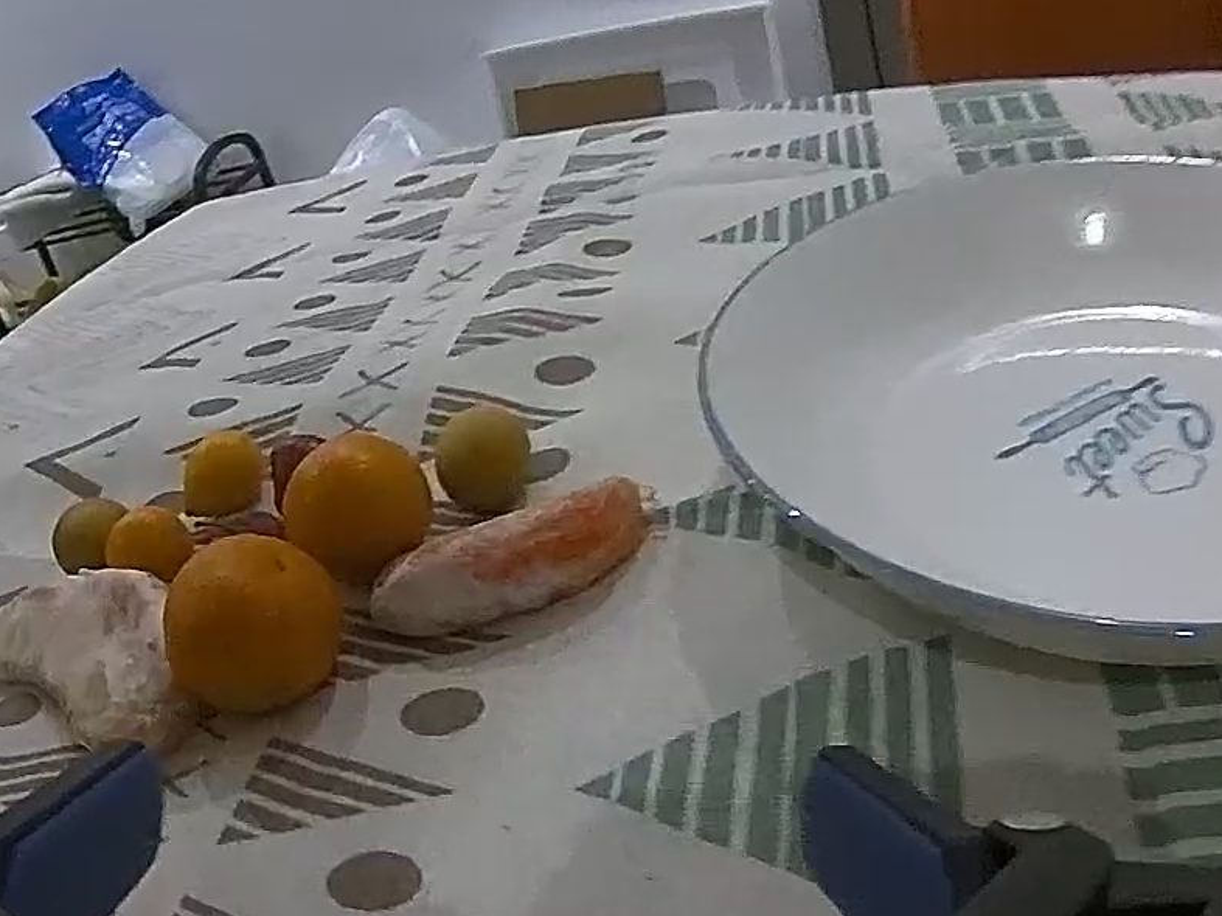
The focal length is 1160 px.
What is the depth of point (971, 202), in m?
0.311
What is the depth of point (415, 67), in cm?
184.6
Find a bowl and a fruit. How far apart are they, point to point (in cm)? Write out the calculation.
Bowl: pixel (1129, 401), depth ≈ 25.9 cm
Fruit: pixel (250, 620), depth ≈ 25.1 cm
Offset in the image plane ≈ 22.0 cm
Depth offset = 25.9 - 25.1 = 0.8 cm
Total distance = sqrt(offset in the image plane^2 + depth offset^2) = sqrt(22.0^2 + 0.8^2) = 22.0 cm
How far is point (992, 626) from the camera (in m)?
0.187
